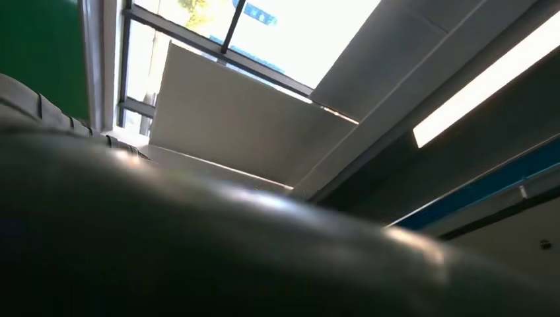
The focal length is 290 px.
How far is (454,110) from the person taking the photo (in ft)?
5.878
